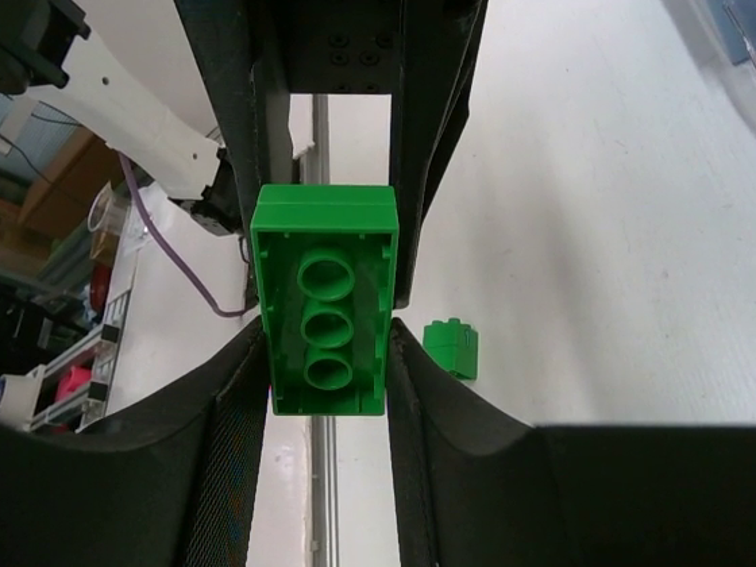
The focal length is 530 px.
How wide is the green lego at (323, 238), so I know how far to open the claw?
approximately 31 mm
